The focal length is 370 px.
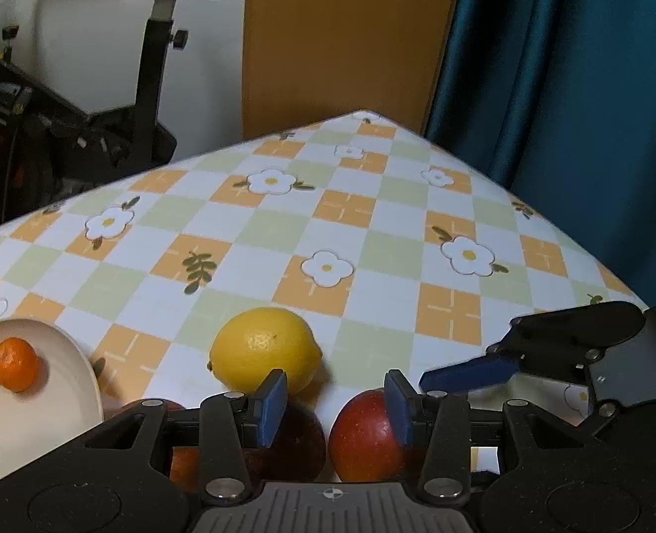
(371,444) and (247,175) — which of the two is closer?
(371,444)

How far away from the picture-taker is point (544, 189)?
17.42 inches

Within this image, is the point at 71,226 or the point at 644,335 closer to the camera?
the point at 644,335

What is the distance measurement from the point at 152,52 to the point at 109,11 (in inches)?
15.31

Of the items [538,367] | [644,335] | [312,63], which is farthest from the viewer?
[312,63]

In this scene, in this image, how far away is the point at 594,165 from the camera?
1.198 feet

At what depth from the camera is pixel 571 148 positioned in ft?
1.27

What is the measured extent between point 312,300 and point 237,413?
18.1cm

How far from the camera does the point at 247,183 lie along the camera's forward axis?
1.273ft

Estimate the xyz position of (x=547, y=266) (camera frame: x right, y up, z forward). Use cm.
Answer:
(22.8, 0.3, 33.9)

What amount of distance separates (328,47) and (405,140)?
187 mm

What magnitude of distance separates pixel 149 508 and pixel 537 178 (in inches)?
21.42

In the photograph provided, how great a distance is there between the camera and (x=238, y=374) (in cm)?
18.8

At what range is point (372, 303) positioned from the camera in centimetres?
28.4

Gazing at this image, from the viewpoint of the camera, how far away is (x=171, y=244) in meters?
0.31

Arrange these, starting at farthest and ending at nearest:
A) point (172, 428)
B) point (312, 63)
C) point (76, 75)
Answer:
point (76, 75) > point (312, 63) > point (172, 428)

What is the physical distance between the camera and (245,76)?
0.52 meters

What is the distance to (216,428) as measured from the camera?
0.08 meters

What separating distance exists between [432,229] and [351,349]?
0.17m

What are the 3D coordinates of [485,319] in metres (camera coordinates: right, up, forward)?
(0.129, -0.042, 0.282)

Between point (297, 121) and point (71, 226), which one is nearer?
point (71, 226)

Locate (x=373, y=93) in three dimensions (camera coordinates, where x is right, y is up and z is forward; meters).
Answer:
(0.073, 0.283, 0.558)

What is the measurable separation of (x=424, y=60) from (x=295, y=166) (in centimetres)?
30.5
